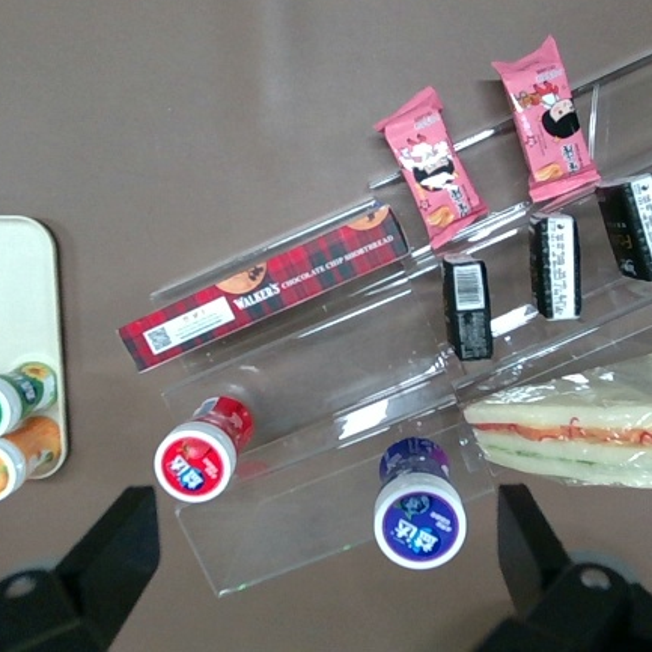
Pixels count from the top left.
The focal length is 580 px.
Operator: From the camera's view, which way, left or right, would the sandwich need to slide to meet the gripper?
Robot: Left.
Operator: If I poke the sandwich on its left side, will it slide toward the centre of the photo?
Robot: No.
